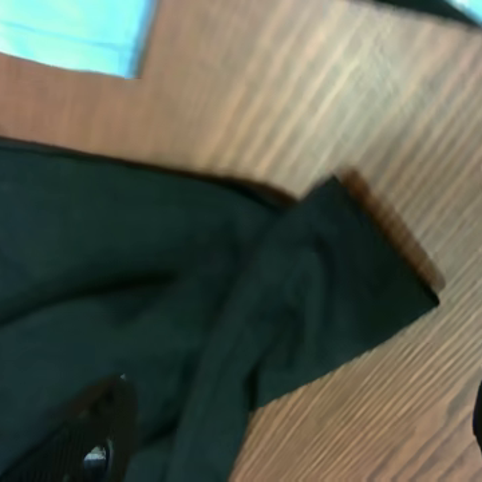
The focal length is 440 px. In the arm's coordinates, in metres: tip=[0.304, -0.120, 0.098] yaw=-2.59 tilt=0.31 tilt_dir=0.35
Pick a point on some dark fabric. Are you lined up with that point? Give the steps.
Dark fabric: at (82, 268)
Spot straight below the gripper: (377, 240)
Gap right in the image ≈ -0.174 m
Gap up in the image ≈ -0.042 m
Image right, in the arm's axes = (cos(yaw), sin(yaw)) = (cos(-2.59), sin(-2.59)) = (-0.852, -0.524)
Image up, in the arm's axes = (-sin(yaw), cos(yaw)) = (0.524, -0.852)
Move = gap right * image right + gap up * image up = -0.174 * (-0.852, -0.524) + (-0.042) * (0.524, -0.852) = (0.126, 0.127) m
Goal = tip + move = (0.304, -0.120) + (0.126, 0.127) = (0.430, 0.007) m
Length of the move = sqrt(0.126^2 + 0.127^2) = 0.179 m
Lined up (within 0.02 m)? 0.179 >= 0.02, so no
